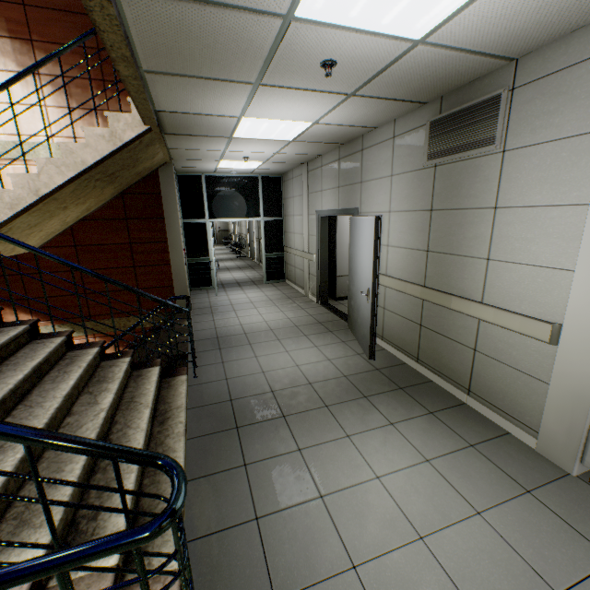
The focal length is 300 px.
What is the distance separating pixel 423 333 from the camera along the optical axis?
387 centimetres

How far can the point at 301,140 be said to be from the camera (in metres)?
4.91

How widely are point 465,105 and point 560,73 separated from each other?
32.6 inches

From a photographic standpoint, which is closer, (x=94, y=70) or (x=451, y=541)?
(x=451, y=541)

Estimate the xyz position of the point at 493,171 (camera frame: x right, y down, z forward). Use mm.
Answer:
(1861, -1153, 2764)

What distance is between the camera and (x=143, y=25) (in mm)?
1904

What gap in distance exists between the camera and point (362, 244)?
4387 millimetres

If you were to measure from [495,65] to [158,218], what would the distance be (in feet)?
19.8

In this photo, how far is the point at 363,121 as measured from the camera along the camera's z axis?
3973 mm

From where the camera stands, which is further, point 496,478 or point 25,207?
point 25,207

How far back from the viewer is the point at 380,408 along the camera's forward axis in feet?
10.7

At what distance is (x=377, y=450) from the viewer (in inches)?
106

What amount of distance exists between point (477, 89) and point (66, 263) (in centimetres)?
448

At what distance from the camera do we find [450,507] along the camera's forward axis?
7.05ft

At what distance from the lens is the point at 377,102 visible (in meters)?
3.33

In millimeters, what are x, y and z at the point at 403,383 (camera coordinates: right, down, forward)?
(1367, 1123, 3723)

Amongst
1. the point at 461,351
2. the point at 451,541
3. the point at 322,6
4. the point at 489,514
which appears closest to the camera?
the point at 322,6

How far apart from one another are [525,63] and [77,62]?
6901 mm

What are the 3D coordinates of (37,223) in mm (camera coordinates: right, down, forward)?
(-3760, -1043, 4305)

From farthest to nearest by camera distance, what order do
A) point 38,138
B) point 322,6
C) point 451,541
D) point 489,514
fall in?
point 38,138 > point 489,514 > point 451,541 > point 322,6

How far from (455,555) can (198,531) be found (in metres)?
1.68

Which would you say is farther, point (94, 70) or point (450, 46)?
point (94, 70)

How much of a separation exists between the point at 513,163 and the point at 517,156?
62 mm
